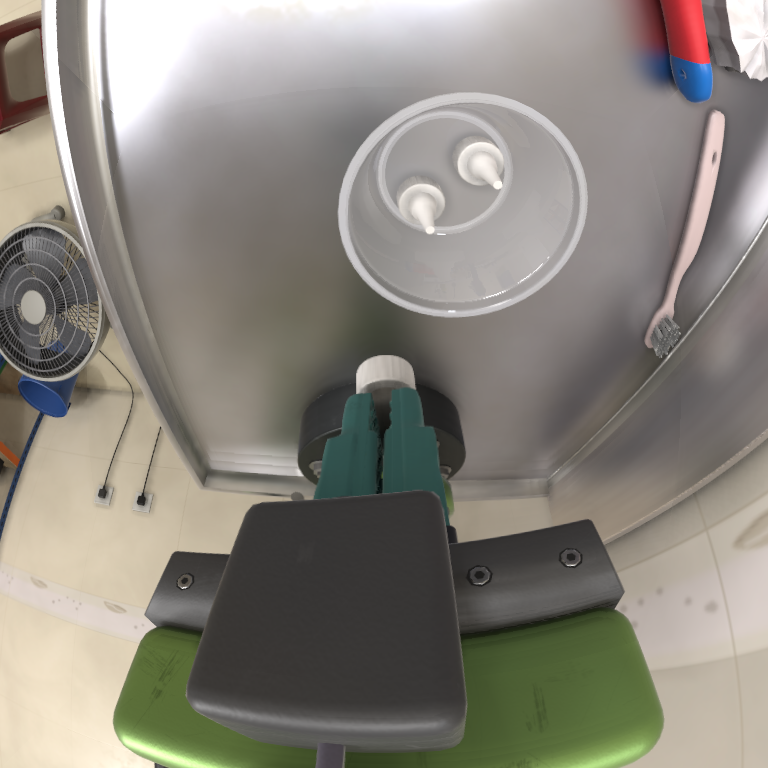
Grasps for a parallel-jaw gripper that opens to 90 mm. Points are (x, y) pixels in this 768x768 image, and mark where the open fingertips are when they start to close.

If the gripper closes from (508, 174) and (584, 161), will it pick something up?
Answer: No

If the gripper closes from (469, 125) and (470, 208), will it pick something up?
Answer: Yes

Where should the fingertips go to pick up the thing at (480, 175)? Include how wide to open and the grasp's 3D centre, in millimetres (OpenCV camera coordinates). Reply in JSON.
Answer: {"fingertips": [[447, 188], [511, 141]], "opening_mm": 44, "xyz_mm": [50, -115, 172]}

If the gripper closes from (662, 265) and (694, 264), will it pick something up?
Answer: Yes

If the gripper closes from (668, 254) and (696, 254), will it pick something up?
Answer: Yes

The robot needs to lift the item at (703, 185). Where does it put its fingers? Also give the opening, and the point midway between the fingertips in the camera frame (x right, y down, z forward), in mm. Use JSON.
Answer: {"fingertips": [[668, 247], [701, 246]], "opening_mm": 39, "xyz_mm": [239, -109, 219]}

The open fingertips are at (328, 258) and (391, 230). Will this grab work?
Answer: No

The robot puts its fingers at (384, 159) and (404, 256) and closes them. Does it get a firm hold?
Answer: No

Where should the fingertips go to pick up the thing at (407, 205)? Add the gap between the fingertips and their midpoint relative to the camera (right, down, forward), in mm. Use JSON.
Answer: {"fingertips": [[386, 213], [458, 194]], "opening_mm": 41, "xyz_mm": [21, -99, 191]}

